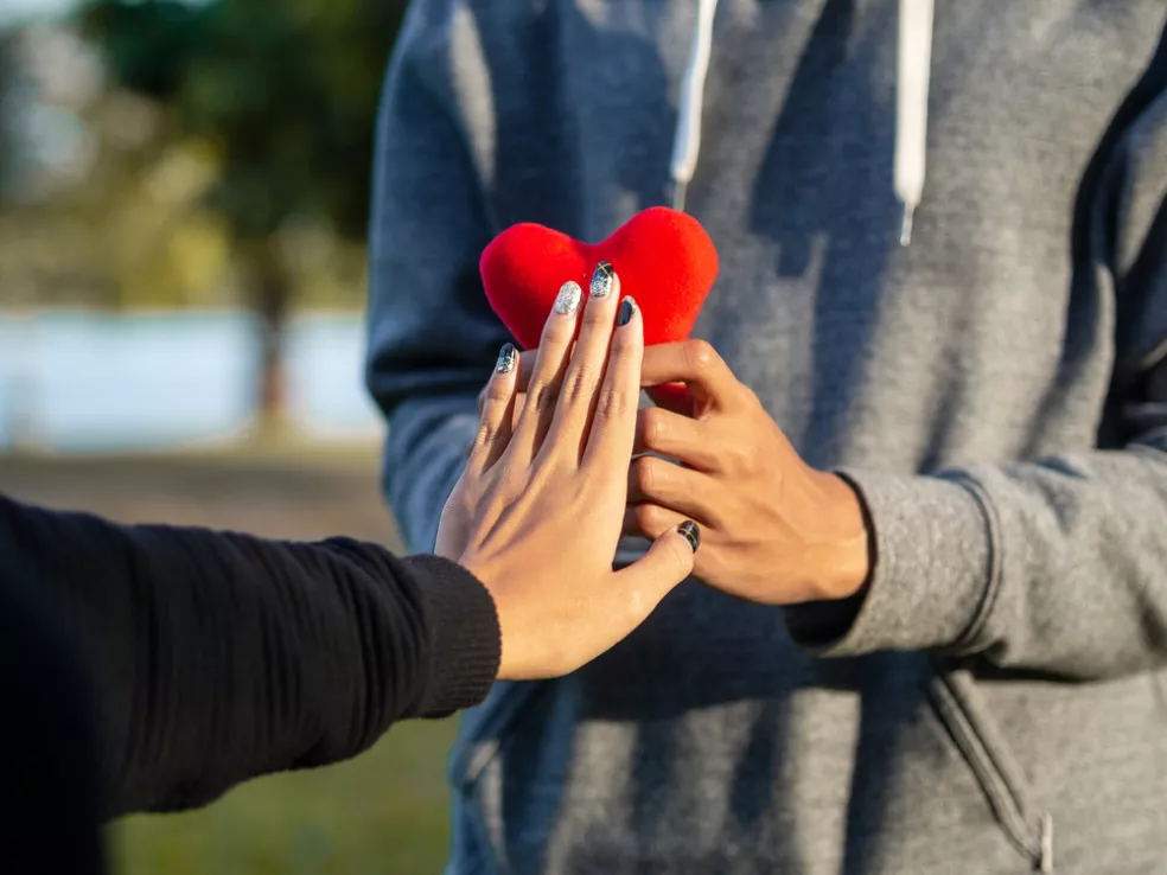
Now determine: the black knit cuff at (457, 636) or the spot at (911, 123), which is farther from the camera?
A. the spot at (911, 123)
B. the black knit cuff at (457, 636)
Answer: A. the spot at (911, 123)
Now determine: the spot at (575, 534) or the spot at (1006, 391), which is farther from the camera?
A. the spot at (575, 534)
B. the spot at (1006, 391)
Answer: B. the spot at (1006, 391)
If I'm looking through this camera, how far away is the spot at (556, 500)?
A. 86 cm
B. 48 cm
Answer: A. 86 cm
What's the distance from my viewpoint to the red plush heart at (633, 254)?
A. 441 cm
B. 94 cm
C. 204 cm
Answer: B. 94 cm
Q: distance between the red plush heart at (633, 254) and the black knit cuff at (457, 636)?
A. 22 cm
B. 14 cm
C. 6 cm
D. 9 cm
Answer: A. 22 cm
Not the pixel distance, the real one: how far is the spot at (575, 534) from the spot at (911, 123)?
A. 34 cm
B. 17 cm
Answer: A. 34 cm
